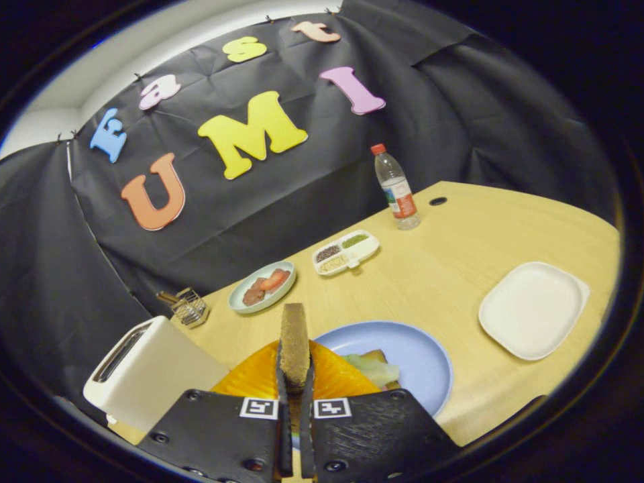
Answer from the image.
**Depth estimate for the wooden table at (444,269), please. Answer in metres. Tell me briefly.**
In camera coordinates, the wooden table at (444,269) has a depth of 0.327 m.

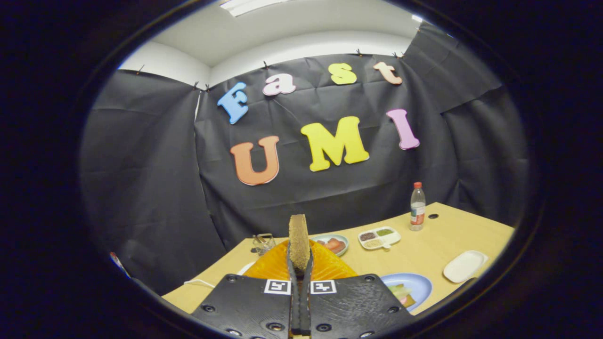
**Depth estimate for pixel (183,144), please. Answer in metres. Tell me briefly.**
In camera coordinates, pixel (183,144) has a depth of 0.725 m.

